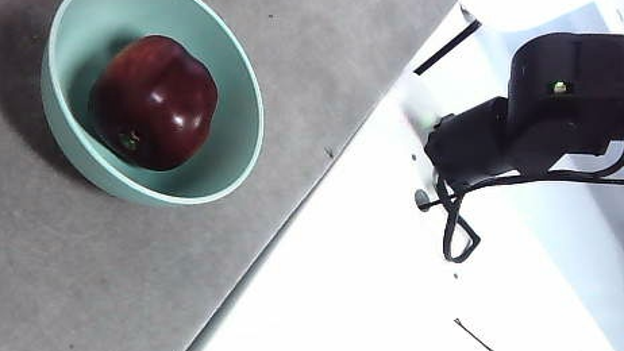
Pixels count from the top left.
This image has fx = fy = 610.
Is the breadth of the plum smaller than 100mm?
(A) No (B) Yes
B
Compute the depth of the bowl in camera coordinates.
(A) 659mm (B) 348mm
B
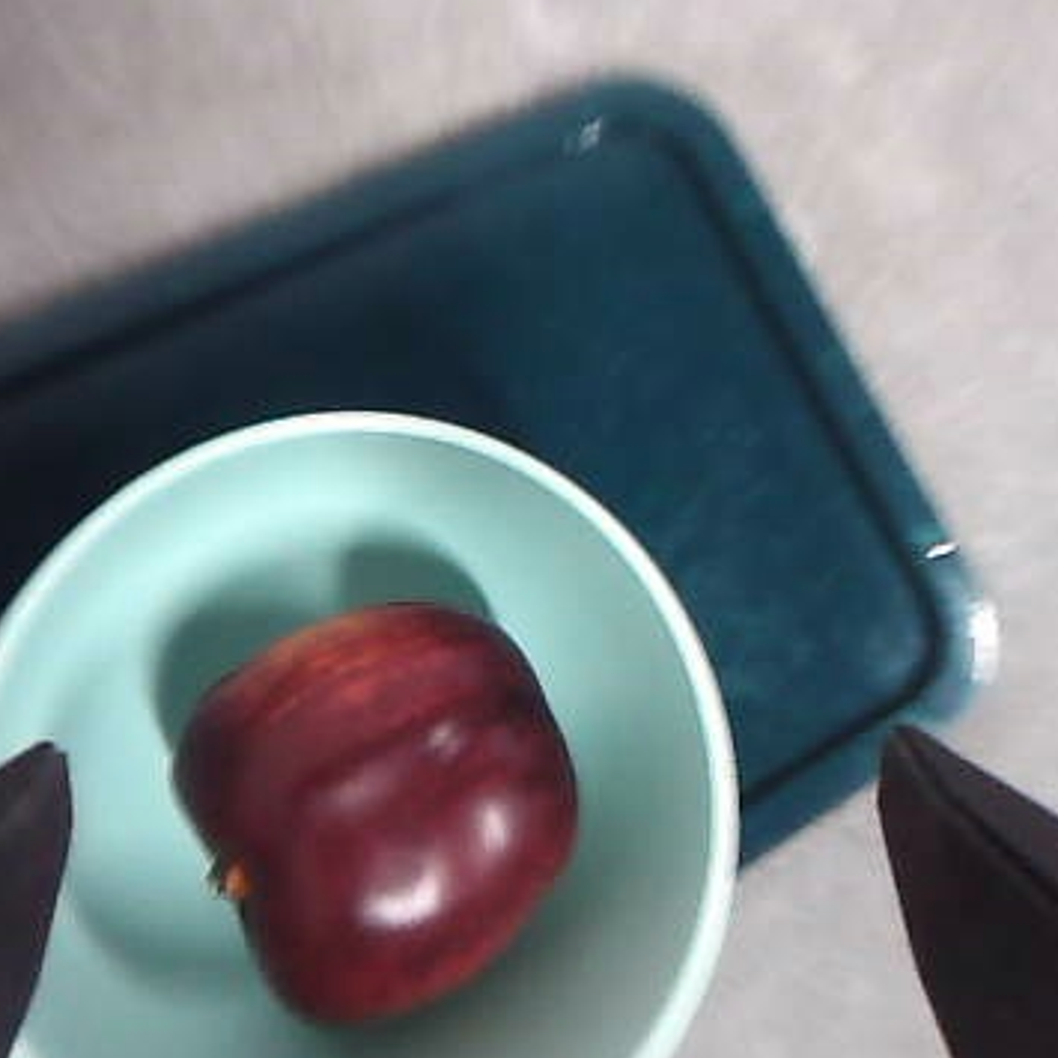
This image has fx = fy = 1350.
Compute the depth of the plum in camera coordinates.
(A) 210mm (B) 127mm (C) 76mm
A
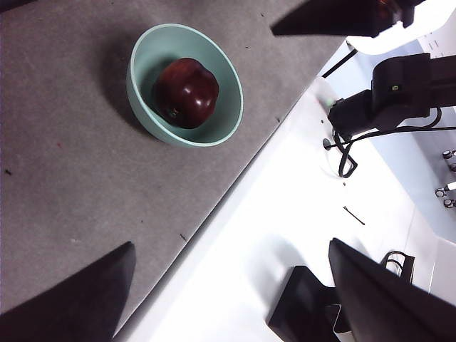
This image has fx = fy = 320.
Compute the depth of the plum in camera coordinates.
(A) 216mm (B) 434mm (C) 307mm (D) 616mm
C
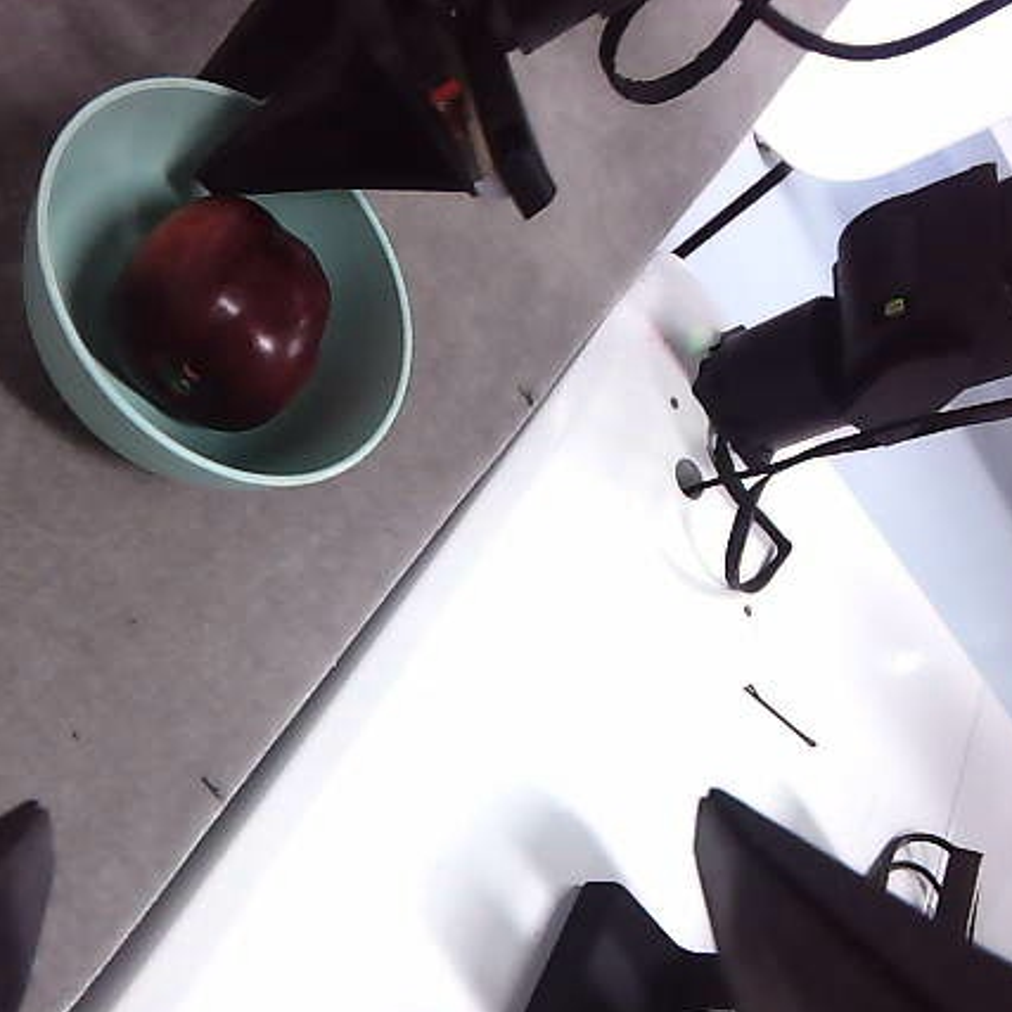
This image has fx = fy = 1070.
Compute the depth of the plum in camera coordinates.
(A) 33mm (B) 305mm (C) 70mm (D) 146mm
B
